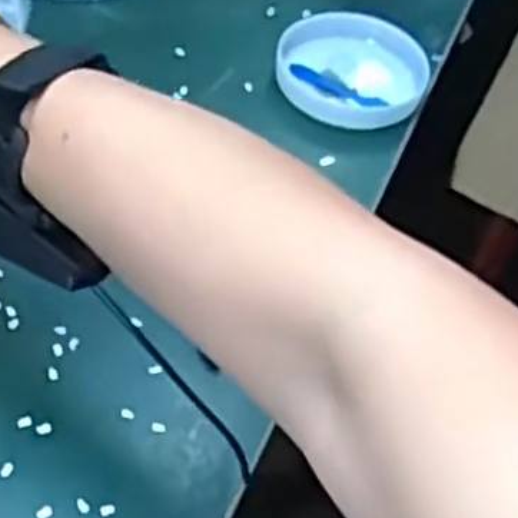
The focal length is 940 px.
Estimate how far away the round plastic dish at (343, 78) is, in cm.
62.7
